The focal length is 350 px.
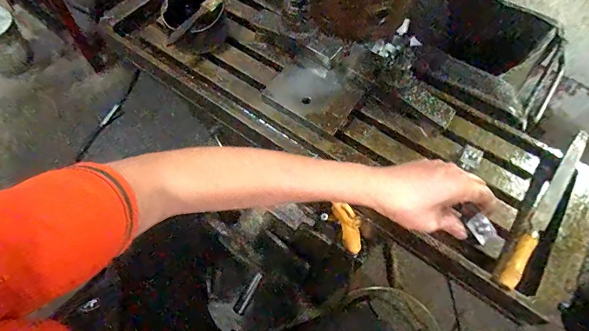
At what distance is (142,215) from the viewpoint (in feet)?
0.967

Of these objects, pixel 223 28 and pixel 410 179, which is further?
pixel 223 28

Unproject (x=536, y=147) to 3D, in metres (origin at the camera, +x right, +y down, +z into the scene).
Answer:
(0.361, -0.029, 0.550)

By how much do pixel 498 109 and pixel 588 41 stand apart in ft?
3.968

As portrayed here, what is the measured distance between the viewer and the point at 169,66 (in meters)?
0.557

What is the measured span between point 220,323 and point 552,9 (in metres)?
1.610

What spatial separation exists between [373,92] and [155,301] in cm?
49.1

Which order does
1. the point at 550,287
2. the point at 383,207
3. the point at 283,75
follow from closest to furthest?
the point at 383,207, the point at 550,287, the point at 283,75

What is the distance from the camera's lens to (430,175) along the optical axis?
13.65 inches

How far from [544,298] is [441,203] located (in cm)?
22.6

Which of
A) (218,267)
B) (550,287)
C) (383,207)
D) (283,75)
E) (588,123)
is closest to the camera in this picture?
(383,207)

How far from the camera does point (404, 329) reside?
1.061 meters

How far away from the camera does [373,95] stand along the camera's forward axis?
20.89 inches

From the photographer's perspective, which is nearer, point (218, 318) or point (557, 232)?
point (557, 232)

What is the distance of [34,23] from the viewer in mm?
429

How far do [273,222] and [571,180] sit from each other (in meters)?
0.451

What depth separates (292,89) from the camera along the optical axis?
1.780 ft

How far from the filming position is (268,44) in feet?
1.944

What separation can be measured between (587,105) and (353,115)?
1506mm

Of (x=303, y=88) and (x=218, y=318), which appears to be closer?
(x=303, y=88)

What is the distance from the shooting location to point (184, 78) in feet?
1.830

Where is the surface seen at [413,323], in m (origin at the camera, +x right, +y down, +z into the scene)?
(0.354, 0.471, 1.106)

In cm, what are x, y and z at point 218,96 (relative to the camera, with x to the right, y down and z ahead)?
(-12.5, -11.3, 56.0)
